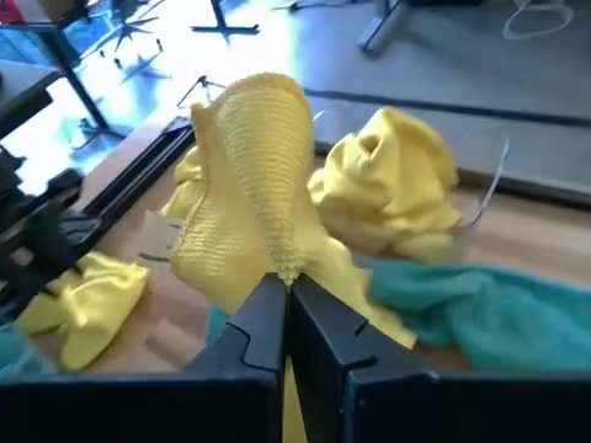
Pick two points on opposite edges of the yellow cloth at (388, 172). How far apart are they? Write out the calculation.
Real size ≈ 17.6 cm
Endpoints: (377, 251), (397, 111)
Size in the image = √((397 - 377)² + (251 - 111)²) = 141 px
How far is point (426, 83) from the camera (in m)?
2.123
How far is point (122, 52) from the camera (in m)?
3.312
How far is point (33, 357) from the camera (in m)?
0.501
